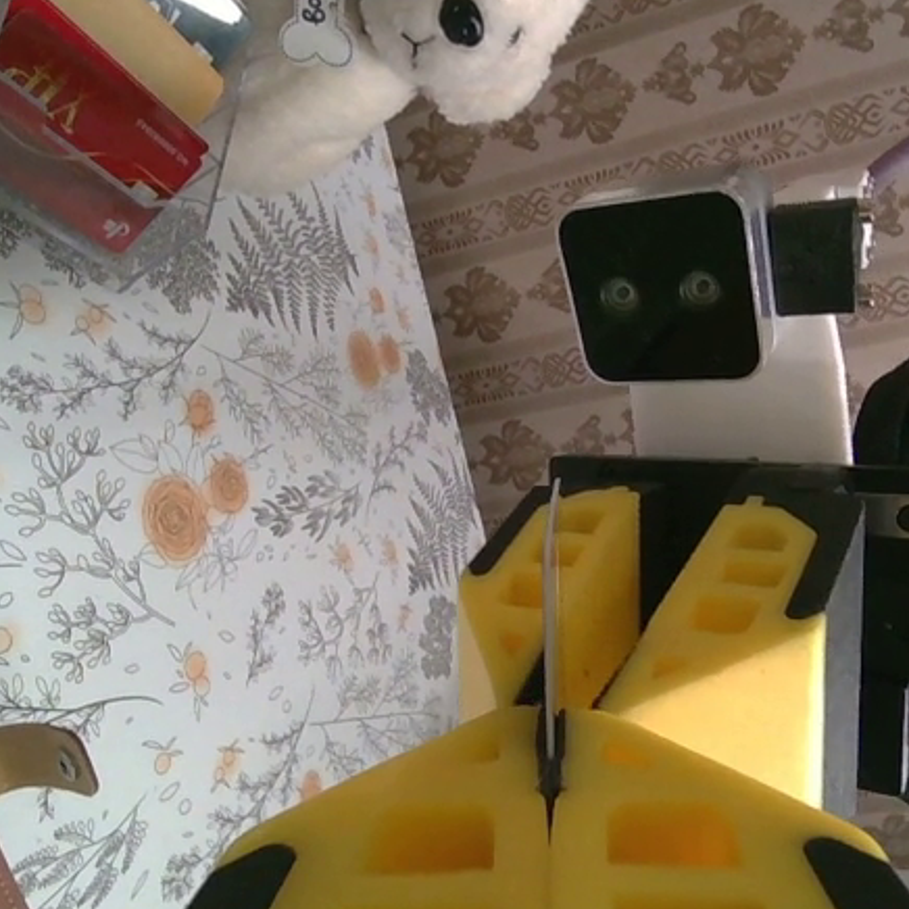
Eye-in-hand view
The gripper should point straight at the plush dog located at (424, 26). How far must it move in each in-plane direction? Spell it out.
five centimetres left, then nine centimetres up
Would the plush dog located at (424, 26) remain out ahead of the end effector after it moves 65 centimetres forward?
no
